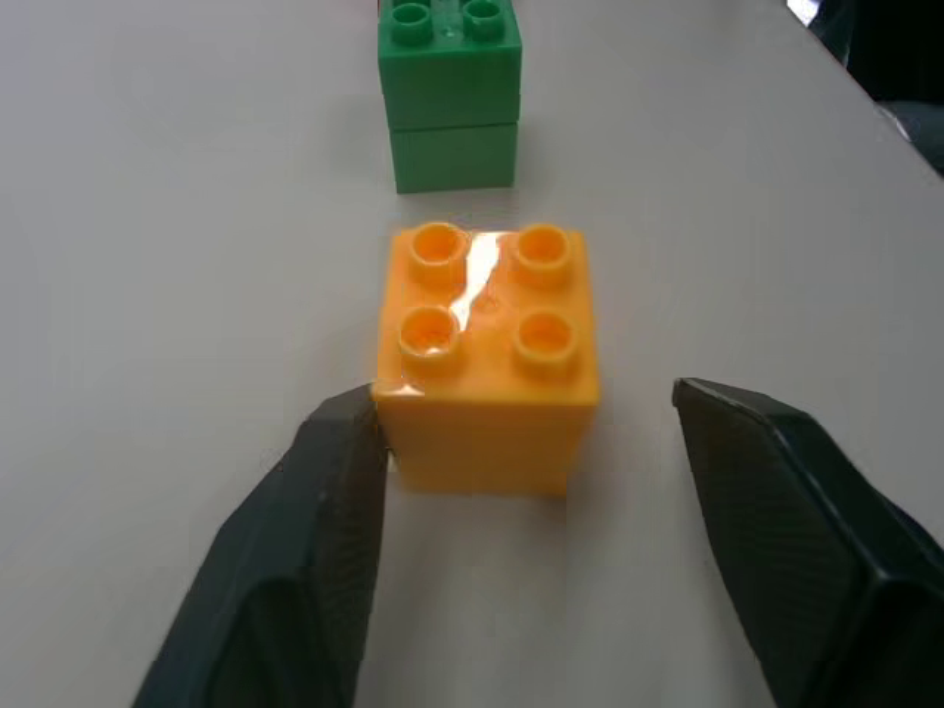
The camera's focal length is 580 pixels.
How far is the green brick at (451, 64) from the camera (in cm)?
12.4
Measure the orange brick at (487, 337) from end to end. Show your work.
Real span: about 4.3 cm
Endpoints: (483, 491), (490, 232)
Apparent span = sqrt((490 - 483)^2 + (491 - 232)^2) = 259 px
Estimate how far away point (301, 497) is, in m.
0.065
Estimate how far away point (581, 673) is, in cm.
8.6
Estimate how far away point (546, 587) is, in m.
0.095
